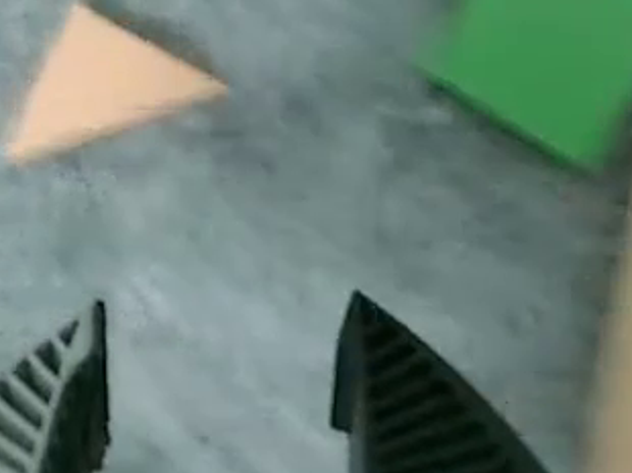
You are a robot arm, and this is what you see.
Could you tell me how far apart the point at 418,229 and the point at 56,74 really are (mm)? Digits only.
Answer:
76
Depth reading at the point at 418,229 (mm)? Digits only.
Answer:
178
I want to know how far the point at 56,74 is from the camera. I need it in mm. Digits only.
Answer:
174
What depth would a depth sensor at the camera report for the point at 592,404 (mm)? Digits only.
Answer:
180
